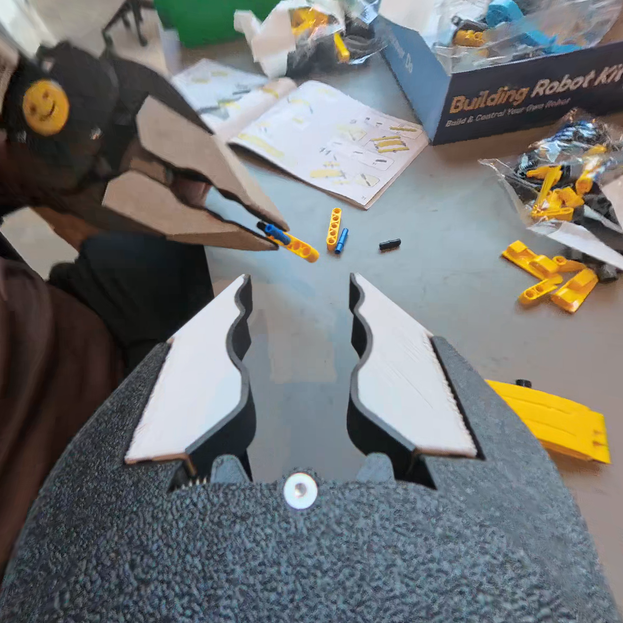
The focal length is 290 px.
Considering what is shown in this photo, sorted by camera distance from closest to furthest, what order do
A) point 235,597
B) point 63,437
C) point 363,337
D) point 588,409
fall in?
point 235,597
point 363,337
point 588,409
point 63,437

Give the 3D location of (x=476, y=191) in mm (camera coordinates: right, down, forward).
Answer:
(139, -102, 246)

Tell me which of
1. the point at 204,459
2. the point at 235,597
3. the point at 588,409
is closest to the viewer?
the point at 235,597

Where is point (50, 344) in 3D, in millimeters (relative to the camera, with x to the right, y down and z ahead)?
(-219, 27, 235)

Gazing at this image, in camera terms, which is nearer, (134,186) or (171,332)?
(134,186)

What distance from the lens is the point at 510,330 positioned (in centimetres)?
18.7

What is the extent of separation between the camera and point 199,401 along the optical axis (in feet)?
0.236

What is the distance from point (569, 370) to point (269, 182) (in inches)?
10.58

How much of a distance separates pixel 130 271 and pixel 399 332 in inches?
14.73

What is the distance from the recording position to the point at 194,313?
36.0cm

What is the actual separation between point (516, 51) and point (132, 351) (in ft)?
1.567

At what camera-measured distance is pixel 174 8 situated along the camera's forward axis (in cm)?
39.0

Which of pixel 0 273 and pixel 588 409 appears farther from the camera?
pixel 0 273

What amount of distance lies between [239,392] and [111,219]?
14.7 centimetres

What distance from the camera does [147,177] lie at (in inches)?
6.14

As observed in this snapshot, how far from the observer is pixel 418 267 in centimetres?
21.6

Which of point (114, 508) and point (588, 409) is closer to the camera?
point (114, 508)

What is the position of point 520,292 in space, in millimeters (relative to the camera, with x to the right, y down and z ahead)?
(140, -13, 198)

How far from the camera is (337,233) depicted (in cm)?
22.9

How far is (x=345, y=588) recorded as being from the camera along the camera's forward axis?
0.137ft

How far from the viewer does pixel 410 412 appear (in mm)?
72

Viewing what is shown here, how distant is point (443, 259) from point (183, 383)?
201mm

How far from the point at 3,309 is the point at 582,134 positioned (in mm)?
475
